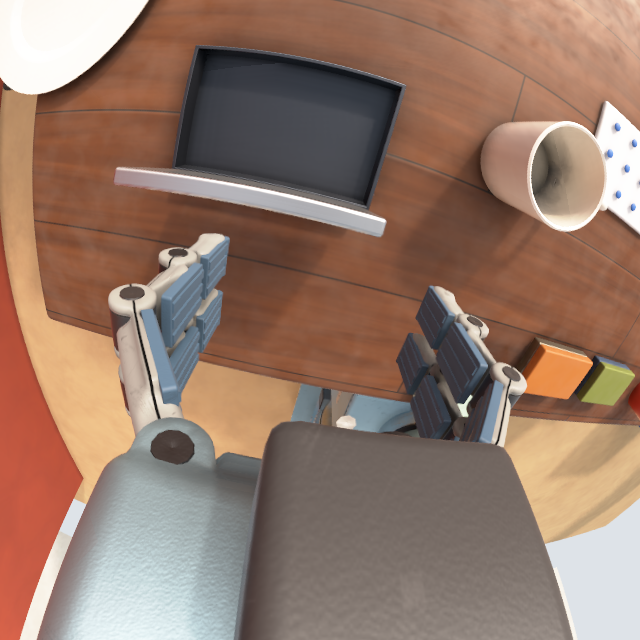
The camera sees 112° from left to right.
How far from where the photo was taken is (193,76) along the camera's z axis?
234 mm

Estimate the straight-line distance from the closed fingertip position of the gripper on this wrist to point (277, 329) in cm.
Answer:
26.5

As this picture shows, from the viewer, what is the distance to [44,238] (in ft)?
1.107

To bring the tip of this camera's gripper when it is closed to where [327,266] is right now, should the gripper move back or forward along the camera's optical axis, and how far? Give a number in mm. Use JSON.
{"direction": "forward", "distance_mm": 215}

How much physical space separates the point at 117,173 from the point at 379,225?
0.575ft

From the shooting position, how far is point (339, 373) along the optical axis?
0.445m

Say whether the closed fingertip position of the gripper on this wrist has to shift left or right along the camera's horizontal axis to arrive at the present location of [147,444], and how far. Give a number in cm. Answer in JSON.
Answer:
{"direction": "left", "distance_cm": 3.0}

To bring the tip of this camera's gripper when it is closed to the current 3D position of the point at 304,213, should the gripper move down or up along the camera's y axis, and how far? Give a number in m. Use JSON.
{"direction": "up", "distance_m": 0.062}

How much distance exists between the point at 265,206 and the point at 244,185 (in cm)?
1.9

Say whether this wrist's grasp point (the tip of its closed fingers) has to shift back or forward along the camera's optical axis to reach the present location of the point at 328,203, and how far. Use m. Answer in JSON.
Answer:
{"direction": "forward", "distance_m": 0.039}

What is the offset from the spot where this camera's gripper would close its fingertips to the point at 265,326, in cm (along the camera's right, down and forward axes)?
(-6.8, 1.0, 25.7)

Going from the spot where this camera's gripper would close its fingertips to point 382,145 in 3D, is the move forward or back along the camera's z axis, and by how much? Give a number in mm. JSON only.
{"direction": "forward", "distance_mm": 127}

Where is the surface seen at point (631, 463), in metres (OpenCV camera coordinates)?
(3.619, 1.667, 2.315)

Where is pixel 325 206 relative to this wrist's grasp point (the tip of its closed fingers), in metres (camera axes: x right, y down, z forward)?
(0.003, -0.066, 0.039)

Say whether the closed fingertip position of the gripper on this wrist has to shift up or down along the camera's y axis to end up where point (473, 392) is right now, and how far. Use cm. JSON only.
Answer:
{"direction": "down", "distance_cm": 3.0}

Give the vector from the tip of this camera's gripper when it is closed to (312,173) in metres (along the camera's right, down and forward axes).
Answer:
(-0.008, -0.145, 0.158)

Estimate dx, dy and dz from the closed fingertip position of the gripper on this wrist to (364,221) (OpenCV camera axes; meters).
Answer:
(0.027, -0.058, 0.043)

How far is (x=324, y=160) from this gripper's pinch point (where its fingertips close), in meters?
0.217

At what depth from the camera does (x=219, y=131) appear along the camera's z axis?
0.928 feet
